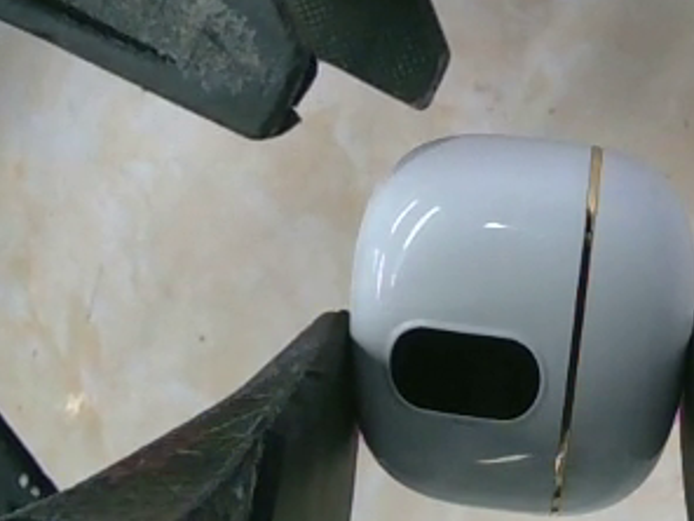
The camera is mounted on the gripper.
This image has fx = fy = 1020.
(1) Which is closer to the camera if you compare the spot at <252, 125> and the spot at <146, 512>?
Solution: The spot at <146, 512>.
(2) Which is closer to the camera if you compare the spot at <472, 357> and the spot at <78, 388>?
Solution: The spot at <472, 357>.
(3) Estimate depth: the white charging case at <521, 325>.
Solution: 12.0 centimeters.
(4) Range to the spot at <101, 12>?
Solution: 12.0 centimeters.
